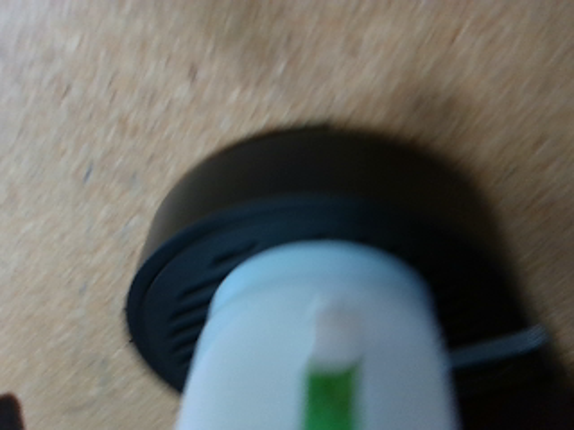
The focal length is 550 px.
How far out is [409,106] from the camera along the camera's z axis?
14.5cm

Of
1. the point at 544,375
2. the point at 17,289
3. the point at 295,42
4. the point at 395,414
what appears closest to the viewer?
the point at 395,414

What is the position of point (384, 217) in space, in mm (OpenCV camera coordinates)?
(21, 1, 133)

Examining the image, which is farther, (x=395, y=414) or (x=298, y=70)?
(x=298, y=70)

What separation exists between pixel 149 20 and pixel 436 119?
7.7 cm

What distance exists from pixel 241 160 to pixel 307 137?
0.019 meters

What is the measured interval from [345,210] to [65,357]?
0.546 feet

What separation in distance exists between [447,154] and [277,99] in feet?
0.166

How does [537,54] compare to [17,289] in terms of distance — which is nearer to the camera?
[537,54]

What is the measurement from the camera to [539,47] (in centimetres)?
13.3

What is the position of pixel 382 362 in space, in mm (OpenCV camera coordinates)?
(19, 33, 121)

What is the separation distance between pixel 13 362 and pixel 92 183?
122 millimetres

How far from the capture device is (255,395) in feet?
0.370

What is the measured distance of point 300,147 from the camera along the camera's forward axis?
14.4 cm

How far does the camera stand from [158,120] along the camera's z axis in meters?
0.153

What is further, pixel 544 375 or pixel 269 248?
pixel 544 375

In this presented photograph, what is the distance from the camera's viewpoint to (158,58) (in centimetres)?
13.9

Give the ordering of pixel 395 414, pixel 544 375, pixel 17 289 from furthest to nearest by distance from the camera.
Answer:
pixel 17 289
pixel 544 375
pixel 395 414

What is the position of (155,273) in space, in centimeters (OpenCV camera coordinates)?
(-3.9, 1.6, 15.0)

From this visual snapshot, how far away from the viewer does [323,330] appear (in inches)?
4.78

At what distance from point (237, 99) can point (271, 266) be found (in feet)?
0.150

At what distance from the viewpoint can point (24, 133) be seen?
0.158 m

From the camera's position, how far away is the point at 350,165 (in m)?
0.139
